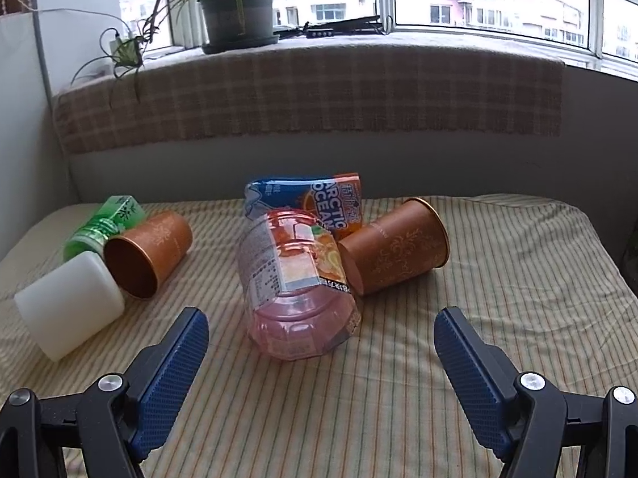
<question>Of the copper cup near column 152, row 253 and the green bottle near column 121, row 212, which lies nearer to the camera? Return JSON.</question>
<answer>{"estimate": "copper cup"}</answer>
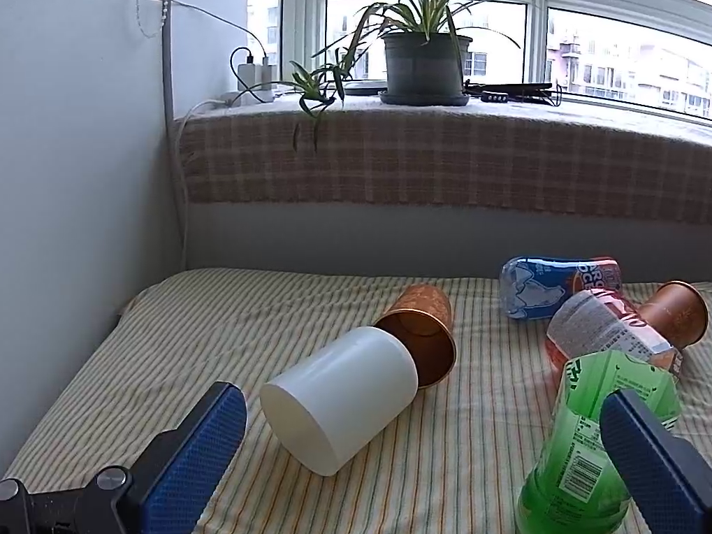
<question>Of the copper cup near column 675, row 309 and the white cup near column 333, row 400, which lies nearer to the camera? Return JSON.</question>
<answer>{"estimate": "white cup"}</answer>
